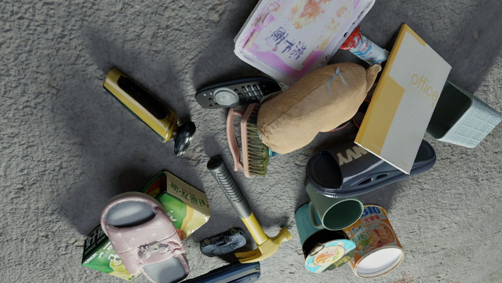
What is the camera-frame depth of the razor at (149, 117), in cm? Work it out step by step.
Opposite edges: (109, 71), (190, 143)
True span parallel to the image plane ≈ 16.4 cm
Span in the image = sqrt((190 - 109)^2 + (143 - 71)^2) = 108 px
Focal length ≈ 360 px
Distance from the camera = focal length * true span / span in the image = 360 * 16.4 / 108 = 54.7 cm
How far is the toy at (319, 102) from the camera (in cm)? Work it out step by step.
Opposite edges: (257, 133), (381, 67)
True span parallel to the image plane ≈ 20.2 cm
Span in the image = sqrt((381 - 257)^2 + (133 - 67)^2) = 140 px
Distance from the camera = focal length * true span / span in the image = 360 * 20.2 / 140 = 51.9 cm
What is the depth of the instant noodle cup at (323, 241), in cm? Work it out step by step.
Opposite edges: (296, 210), (347, 261)
True span parallel to the image plane ≈ 15.5 cm
Span in the image = sqrt((347 - 296)^2 + (261 - 210)^2) = 72 px
Distance from the camera = focal length * true span / span in the image = 360 * 15.5 / 72 = 77.5 cm
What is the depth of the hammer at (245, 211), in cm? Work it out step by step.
Opposite edges: (207, 162), (281, 243)
True span parallel to the image plane ≈ 22.3 cm
Span in the image = sqrt((281 - 207)^2 + (243 - 162)^2) = 110 px
Distance from the camera = focal length * true span / span in the image = 360 * 22.3 / 110 = 73.0 cm
